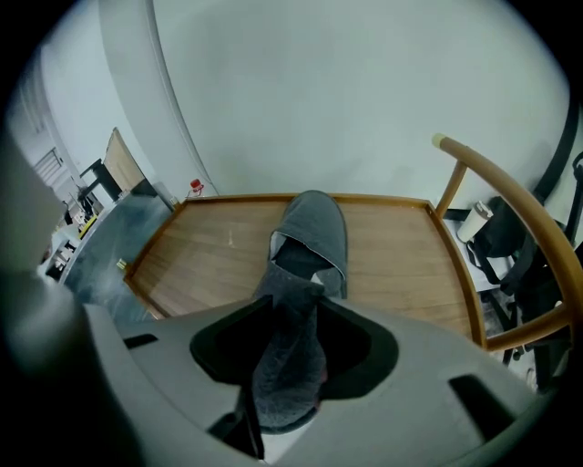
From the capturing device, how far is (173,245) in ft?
0.851

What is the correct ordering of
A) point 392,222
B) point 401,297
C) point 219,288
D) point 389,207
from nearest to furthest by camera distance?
point 401,297 < point 219,288 < point 392,222 < point 389,207

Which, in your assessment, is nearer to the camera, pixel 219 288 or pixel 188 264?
pixel 219 288

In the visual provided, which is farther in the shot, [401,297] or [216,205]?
[216,205]

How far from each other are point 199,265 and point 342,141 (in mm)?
441

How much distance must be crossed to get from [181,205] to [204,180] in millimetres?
153

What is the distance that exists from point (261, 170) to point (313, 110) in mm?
237

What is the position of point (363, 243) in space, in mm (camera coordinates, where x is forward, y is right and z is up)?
(189, 103, -20)

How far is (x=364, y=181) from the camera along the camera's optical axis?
394 millimetres

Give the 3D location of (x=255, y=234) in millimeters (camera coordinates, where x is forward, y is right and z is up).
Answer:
(236, -67, -9)

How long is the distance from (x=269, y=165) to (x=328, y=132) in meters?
0.203

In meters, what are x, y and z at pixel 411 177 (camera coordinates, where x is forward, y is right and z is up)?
(0.342, 0.378, 0.167)

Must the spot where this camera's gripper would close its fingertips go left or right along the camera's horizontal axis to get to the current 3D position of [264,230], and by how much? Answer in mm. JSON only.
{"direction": "left", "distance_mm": 44}

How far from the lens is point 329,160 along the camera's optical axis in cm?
36.9

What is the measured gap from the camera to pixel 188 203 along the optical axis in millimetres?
372

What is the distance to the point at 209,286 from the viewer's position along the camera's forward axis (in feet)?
0.597

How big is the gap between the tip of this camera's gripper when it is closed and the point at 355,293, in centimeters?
9.2

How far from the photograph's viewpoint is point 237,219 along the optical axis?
0.904ft

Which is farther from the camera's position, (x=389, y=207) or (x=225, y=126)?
(x=225, y=126)

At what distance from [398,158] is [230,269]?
499mm

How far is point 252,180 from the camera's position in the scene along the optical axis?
1.498ft

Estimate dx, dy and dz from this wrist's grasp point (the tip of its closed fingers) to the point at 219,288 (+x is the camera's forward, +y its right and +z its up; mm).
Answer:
(71, -101, -34)

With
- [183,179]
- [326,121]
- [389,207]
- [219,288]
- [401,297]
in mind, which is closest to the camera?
[401,297]

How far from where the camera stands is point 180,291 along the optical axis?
0.182 m

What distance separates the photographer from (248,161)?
0.408 metres

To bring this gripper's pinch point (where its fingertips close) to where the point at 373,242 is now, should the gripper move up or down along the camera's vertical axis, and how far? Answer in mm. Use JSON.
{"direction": "up", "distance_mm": 34}

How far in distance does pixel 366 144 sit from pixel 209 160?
50.5 cm
